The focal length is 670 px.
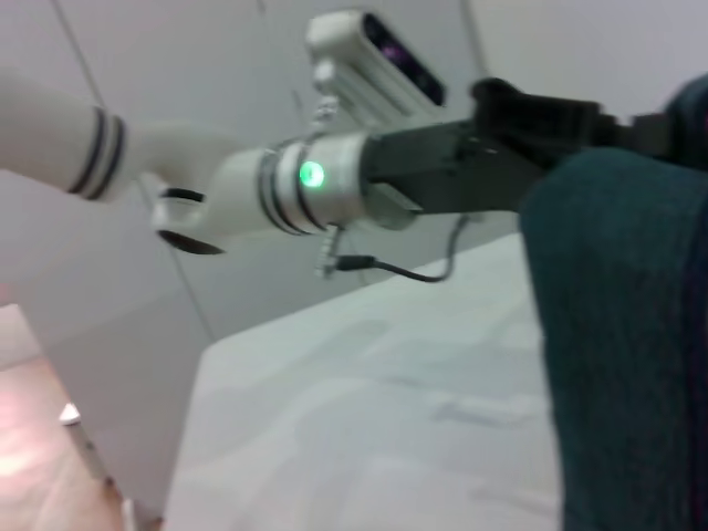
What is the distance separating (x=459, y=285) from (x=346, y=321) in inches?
4.83

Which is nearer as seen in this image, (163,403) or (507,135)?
(507,135)

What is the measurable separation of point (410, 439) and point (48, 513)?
1954mm

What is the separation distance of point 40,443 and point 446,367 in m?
2.415

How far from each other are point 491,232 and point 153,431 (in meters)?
0.982

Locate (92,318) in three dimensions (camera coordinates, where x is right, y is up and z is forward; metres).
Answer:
(-0.633, -0.118, 1.587)

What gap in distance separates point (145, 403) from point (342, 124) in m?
1.456

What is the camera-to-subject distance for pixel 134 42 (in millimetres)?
1393

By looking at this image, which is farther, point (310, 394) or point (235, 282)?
point (235, 282)

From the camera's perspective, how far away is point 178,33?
1.390 meters

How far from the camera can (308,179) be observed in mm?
371

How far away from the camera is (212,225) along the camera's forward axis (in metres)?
0.432

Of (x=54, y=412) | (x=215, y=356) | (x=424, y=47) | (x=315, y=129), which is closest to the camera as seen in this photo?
(x=315, y=129)

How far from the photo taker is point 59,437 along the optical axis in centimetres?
251.2

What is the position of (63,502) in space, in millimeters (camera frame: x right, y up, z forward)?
(-909, -718, 2063)

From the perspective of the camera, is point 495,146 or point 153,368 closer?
point 495,146

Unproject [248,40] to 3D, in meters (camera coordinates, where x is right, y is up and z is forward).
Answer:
(-0.235, 0.472, 1.398)

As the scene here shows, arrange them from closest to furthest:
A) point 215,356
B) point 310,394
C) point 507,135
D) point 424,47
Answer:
point 507,135, point 310,394, point 215,356, point 424,47

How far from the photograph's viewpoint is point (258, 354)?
0.674 metres

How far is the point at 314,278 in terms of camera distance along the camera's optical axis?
5.175 ft

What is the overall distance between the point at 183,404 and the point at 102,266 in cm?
40.3

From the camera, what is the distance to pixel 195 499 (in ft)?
1.522

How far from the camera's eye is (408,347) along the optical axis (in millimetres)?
591
